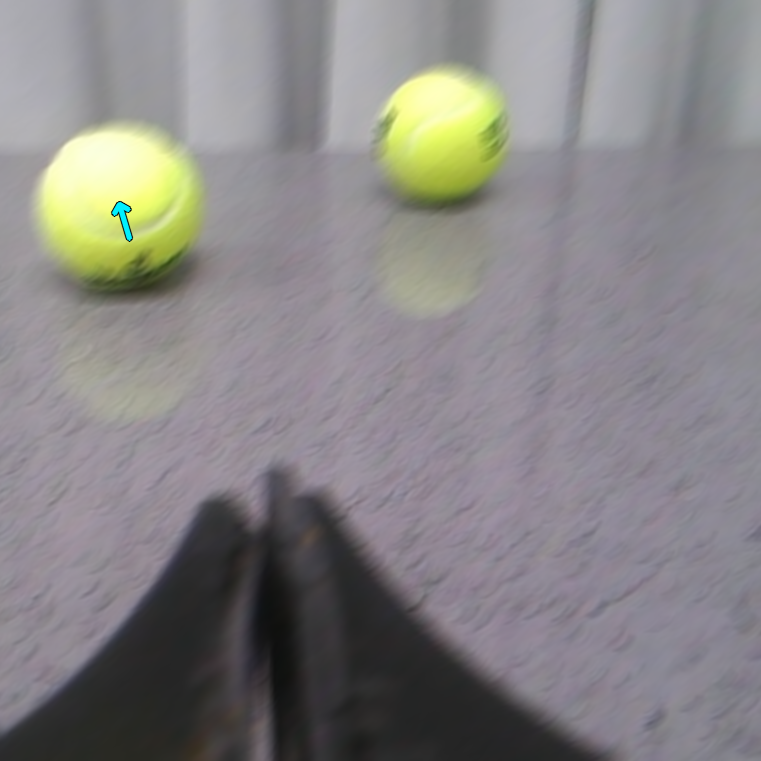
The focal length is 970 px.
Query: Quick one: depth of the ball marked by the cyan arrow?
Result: 38.4 cm
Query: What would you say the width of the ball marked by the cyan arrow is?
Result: 6.6 cm
